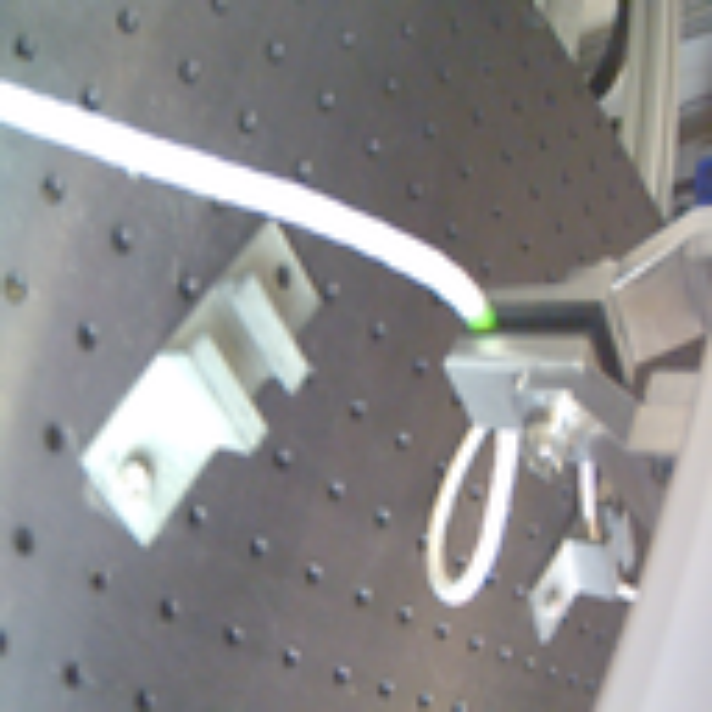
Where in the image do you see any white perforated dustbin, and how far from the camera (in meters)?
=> I can't spot any white perforated dustbin.
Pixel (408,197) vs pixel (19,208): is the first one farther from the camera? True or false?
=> true
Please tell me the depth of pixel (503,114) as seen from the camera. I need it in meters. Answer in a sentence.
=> In camera coordinates, pixel (503,114) has a depth of 0.280 metres.
